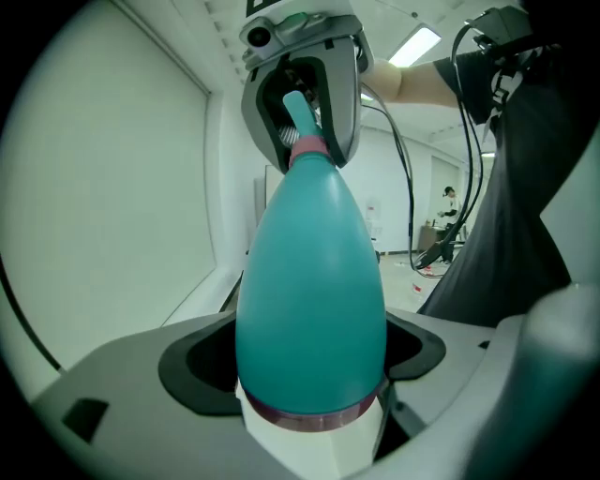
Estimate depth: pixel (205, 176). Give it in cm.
140.7 centimetres.

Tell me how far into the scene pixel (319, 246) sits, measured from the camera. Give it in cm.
6.5 centimetres.

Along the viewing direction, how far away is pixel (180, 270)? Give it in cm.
104.2 centimetres.

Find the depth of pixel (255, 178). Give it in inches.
93.5 inches.

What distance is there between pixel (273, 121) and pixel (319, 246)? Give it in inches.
3.9 inches.

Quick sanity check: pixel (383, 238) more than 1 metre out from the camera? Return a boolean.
True

